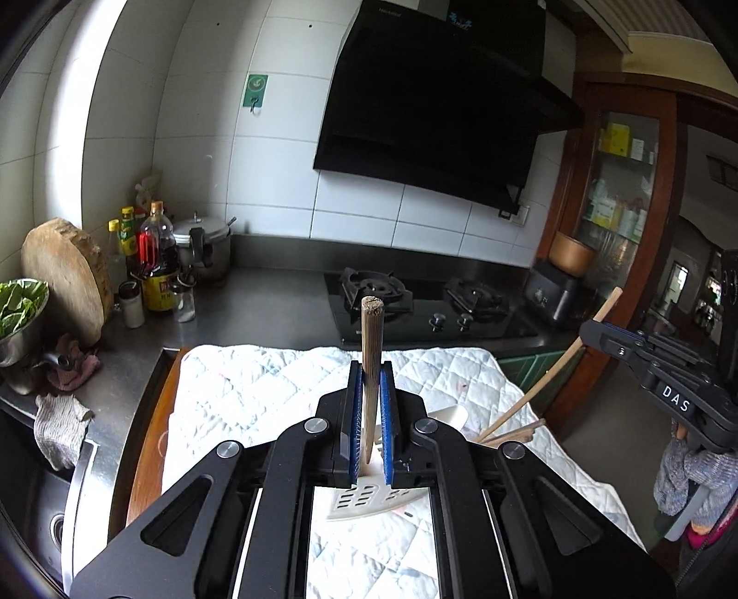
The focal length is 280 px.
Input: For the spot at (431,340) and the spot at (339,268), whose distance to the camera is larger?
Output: the spot at (339,268)
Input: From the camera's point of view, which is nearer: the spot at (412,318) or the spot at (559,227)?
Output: the spot at (412,318)
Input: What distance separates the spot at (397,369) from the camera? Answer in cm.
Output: 60.1cm
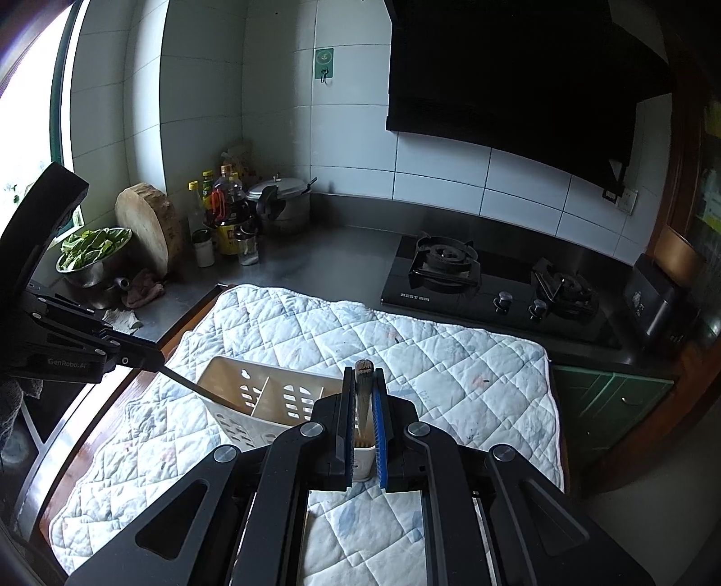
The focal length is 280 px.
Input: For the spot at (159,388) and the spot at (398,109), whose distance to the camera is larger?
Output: the spot at (398,109)
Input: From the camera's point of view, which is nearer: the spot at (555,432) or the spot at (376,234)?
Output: the spot at (555,432)
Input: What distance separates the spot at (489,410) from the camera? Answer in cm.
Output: 38.9cm
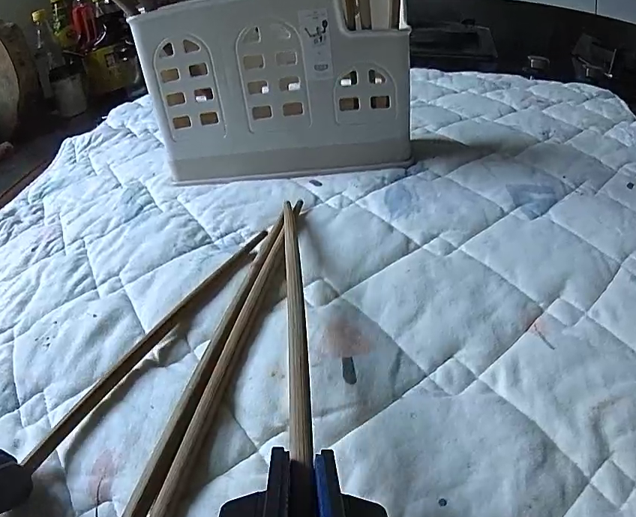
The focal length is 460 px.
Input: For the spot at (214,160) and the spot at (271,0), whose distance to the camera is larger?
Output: the spot at (214,160)
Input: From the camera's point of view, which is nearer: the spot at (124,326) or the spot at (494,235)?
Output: the spot at (124,326)
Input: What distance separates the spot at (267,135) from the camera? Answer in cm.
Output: 32.6cm
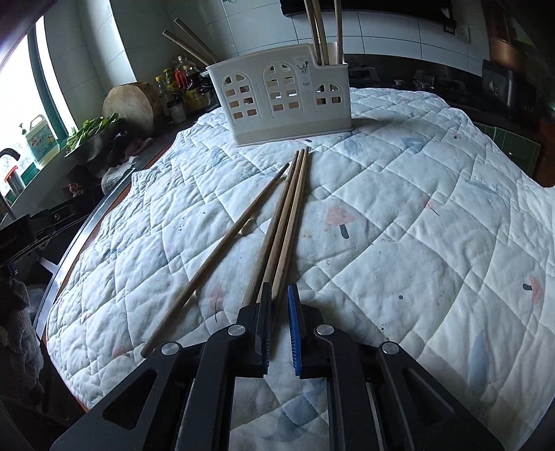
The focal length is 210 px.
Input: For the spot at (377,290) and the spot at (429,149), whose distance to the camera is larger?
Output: the spot at (429,149)
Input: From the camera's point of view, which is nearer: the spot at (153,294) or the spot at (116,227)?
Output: the spot at (153,294)
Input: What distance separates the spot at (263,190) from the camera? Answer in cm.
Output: 21.0cm
